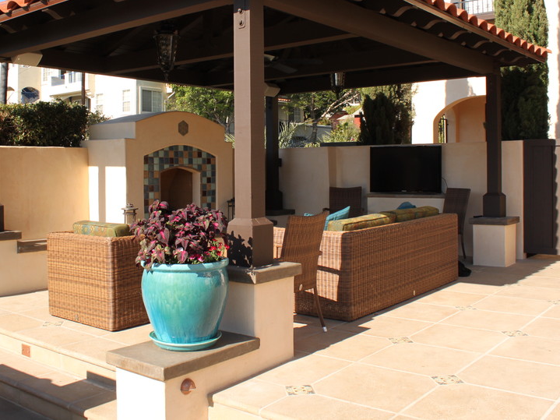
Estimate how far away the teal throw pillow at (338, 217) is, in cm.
597.7
